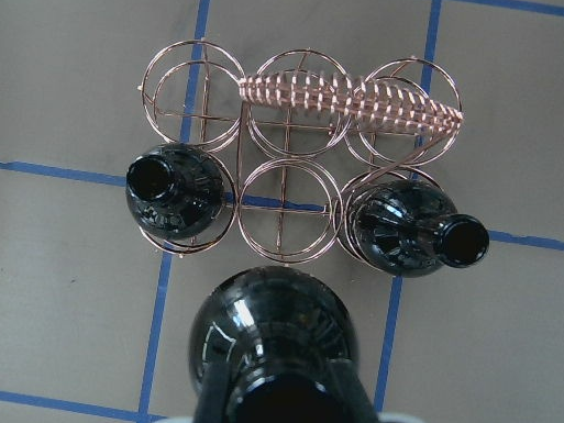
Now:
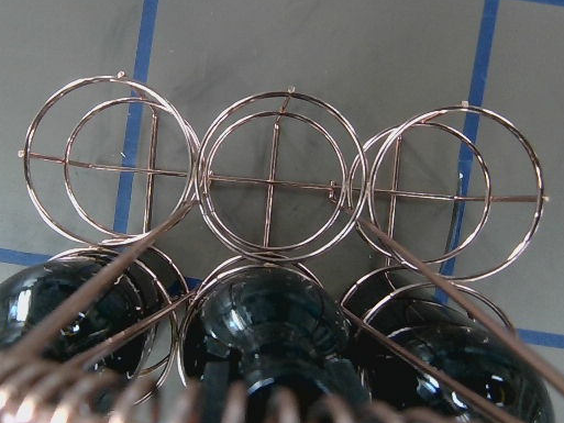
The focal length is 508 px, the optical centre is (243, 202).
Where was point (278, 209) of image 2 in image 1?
[293, 143]
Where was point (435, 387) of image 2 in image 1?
[394, 204]
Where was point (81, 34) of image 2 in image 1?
[156, 23]
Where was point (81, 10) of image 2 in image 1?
[156, 7]
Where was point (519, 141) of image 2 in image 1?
[457, 95]
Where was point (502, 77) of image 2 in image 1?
[445, 52]
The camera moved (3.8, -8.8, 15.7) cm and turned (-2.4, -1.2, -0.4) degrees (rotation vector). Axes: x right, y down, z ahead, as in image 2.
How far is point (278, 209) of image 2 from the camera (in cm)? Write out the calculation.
In image 1: (293, 143)
Lens distortion: small
Without the rotation = (293, 143) rotated by (2.4, 1.2, 0.4) degrees = (305, 122)
Disparity in y = 122 − 209 = -87 px
Pixels from centre = 122 − 202 = -80 px
Depth = (focal length × move down − pixels from centre × move ahead) / disparity = (508 × (-8.8) − (-80) × 15.7) / (-87) = (-4470.4 − (-1256)) / (-87) = -3214.4 / (-87) = 36.9 cm
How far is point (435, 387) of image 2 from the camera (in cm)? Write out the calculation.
In image 1: (394, 204)
Lens distortion: small
Without the rotation = (394, 204) rotated by (2.4, 1.2, 0.4) degrees = (406, 184)
Disparity in y = 184 − 387 = -203 px
Pixels from centre = 184 − 202 = -18 px
Depth = (focal length × move down − pixels from centre × move ahead) / disparity = (508 × (-8.8) − (-18) × 15.7) / (-203) = (-4470.4 − (-282.6)) / (-203) = -4187.8 / (-203) = 20.6 cm
